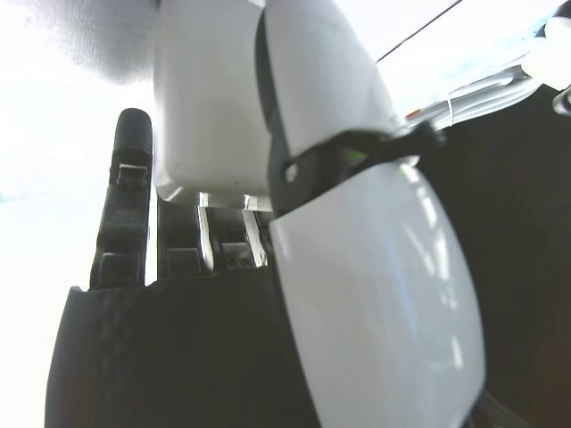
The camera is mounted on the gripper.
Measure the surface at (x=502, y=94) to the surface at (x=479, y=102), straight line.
Just about 24 mm.
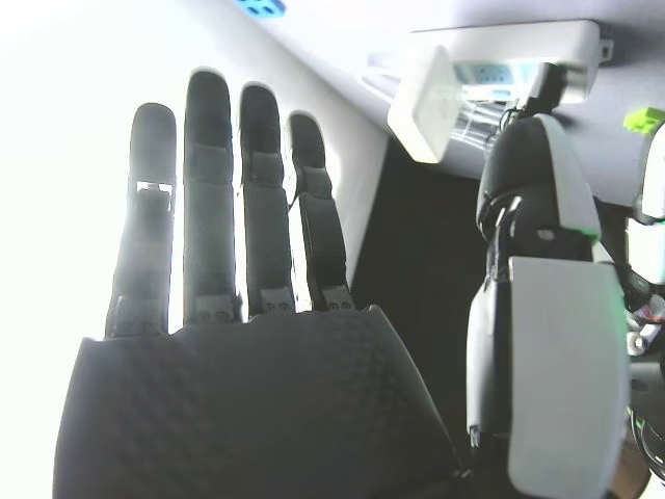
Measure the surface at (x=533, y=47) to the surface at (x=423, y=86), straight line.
Just about 89 mm.
